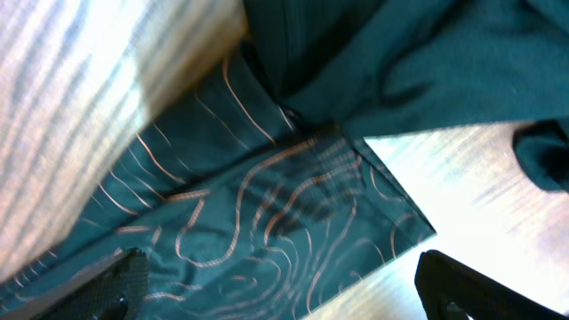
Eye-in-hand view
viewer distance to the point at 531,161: 8.0 in.
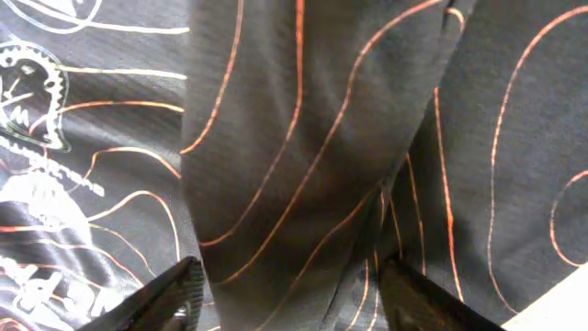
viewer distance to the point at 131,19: 3.3 in.
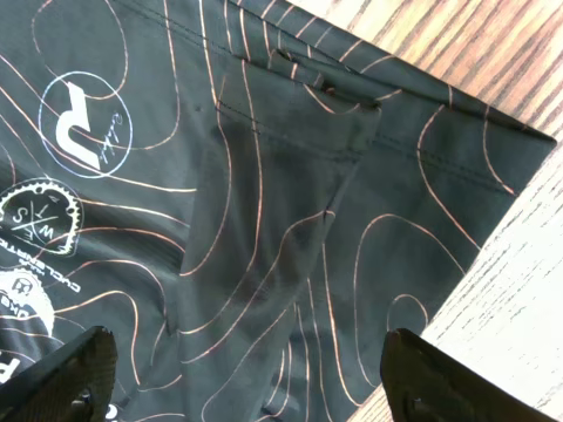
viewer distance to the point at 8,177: 6.6 in.
